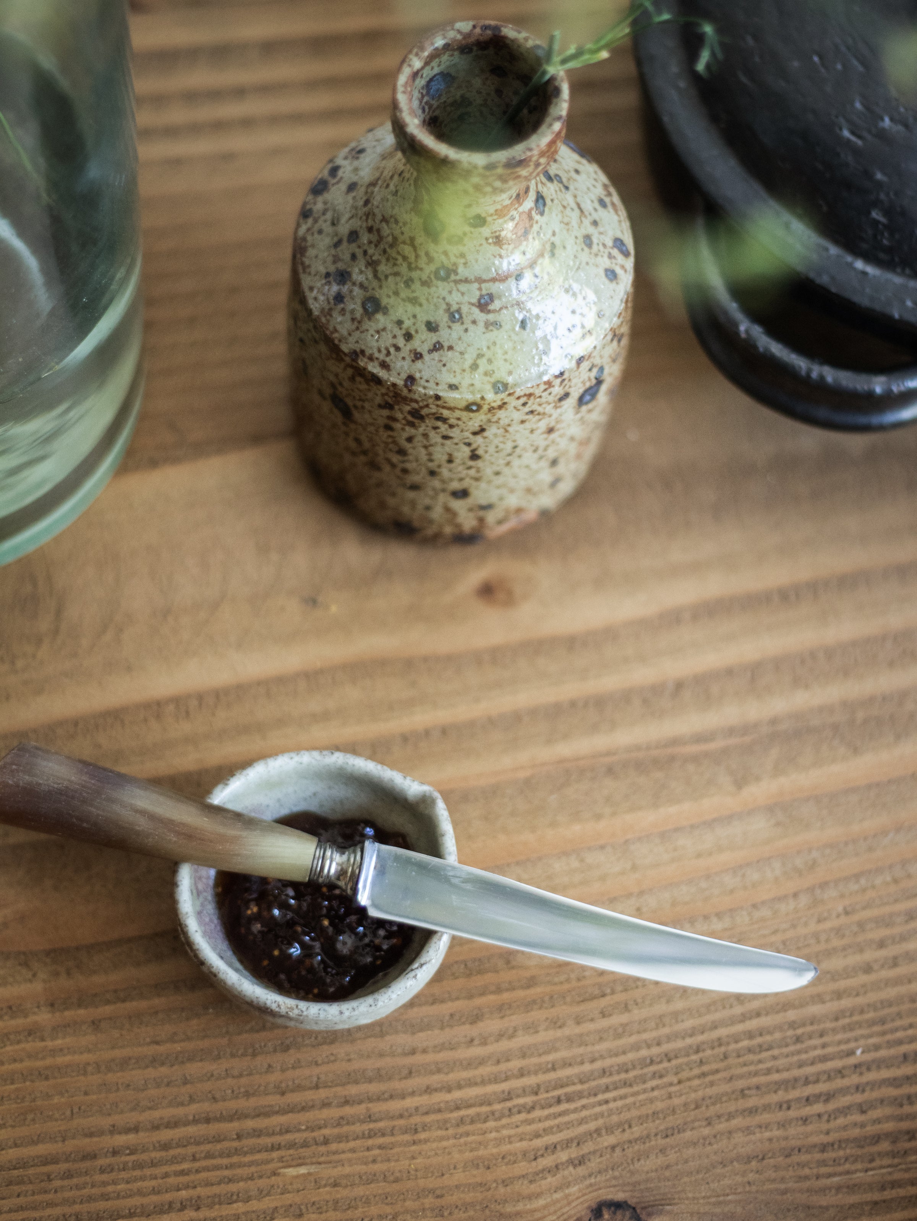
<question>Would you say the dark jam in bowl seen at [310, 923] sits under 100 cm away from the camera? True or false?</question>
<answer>True.</answer>
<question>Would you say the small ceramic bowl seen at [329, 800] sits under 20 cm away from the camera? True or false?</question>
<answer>False.</answer>
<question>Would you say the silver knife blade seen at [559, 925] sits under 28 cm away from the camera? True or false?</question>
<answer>False.</answer>
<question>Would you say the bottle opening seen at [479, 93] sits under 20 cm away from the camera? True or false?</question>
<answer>False.</answer>
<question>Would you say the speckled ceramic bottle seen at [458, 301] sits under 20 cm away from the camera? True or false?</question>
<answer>False.</answer>
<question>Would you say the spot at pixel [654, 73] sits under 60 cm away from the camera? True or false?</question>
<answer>True.</answer>
